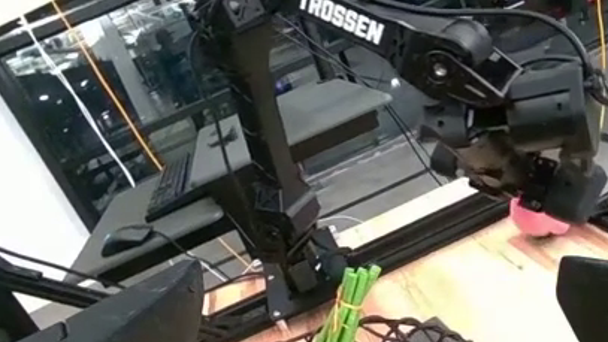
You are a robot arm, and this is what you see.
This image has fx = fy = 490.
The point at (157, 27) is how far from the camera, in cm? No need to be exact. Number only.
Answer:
350
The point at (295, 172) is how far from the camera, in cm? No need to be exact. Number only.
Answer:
62
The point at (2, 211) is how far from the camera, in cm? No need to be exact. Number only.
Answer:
300
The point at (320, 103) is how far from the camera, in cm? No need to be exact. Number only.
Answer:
124
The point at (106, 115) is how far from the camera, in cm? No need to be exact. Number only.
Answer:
357
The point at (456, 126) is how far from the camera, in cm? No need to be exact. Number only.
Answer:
46
